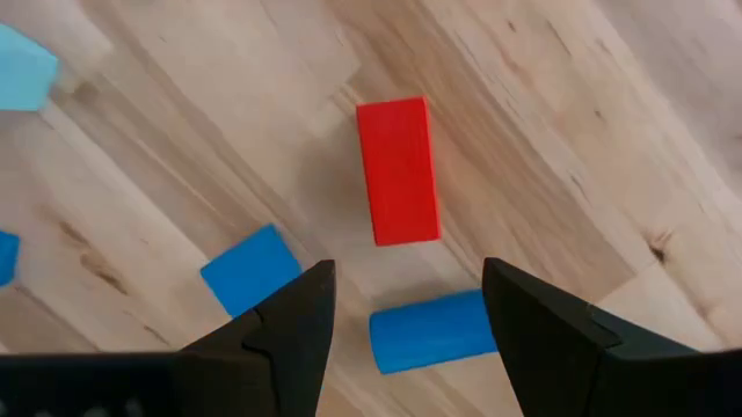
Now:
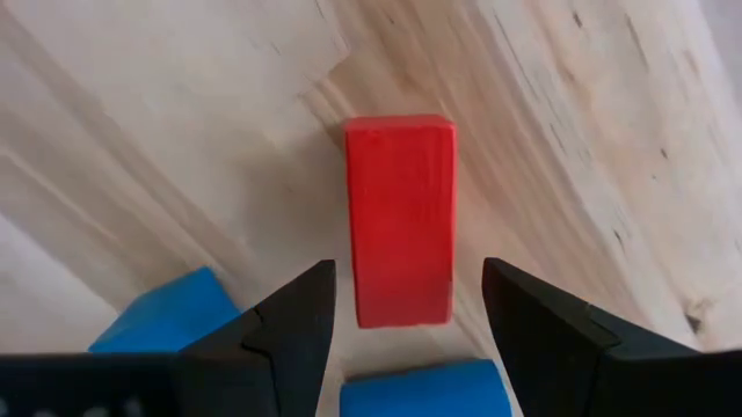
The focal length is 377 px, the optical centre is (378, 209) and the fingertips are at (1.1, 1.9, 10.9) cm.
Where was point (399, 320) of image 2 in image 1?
[404, 239]
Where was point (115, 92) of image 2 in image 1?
[214, 106]
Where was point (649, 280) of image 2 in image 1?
[611, 218]
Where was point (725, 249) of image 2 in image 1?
[668, 187]
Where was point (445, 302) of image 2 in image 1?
[436, 225]
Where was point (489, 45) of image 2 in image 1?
[453, 50]
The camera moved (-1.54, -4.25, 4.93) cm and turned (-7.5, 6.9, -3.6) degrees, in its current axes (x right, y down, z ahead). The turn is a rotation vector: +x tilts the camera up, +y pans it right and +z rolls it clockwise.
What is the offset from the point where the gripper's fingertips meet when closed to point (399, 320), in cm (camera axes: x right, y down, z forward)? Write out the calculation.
Match in image 1: (404, 239)
Lens distortion: small
Corrected for the turn = (404, 239) rotated by (7.5, -6.9, 3.6) degrees = (358, 190)
Parallax in y = 190 − 320 = -130 px
Pixels from centre = 190 − 209 = -19 px
Depth = (focal length × move down − pixels from centre × move ahead) ÷ parallax = (377 × (-4.25) − (-19) × 4.93) ÷ (-130) = (-1602.25 − (-93.67)) ÷ (-130) = -1508.58 ÷ (-130) = 11.6 cm
Right of the camera = (x − centre x) × depth ÷ focal length = (399 − 378) × 11.6 ÷ 377 = 0.6 cm
Down from the camera = (y − centre y) × depth ÷ focal length = (320 − 209) × 11.6 ÷ 377 = 3.4 cm
From the fingertips = (right, down, depth) − fingertips = (0.6, 3.4, 11.6) − (1.1, 1.9, 10.9) = (-0.5, 1.5, 0.7) cm
Between the fingers? maybe
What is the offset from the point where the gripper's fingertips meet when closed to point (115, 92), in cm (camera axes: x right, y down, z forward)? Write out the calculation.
Match in image 1: (214, 106)
Lens distortion: small
Corrected for the turn = (214, 106) rotated by (7.5, -6.9, 3.6) degrees = (156, 29)
Parallax in y = 29 − 92 = -63 px
Pixels from centre = 29 − 209 = -180 px
Depth = (focal length × move down − pixels from centre × move ahead) ÷ parallax = (377 × (-4.25) − (-180) × 4.93) ÷ (-63) = (-1602.25 − (-887.4)) ÷ (-63) = -714.85 ÷ (-63) = 11.3 cm
Right of the camera = (x − centre x) × depth ÷ focal length = (115 − 378) × 11.3 ÷ 377 = -7.9 cm
Down from the camera = (y − centre y) × depth ÷ focal length = (92 − 209) × 11.3 ÷ 377 = -3.5 cm
From the fingertips = (right, down, depth) − fingertips = (-7.9, -3.5, 11.3) − (1.1, 1.9, 10.9) = (-9.0, -5.4, 0.4) cm
Between the fingers? no
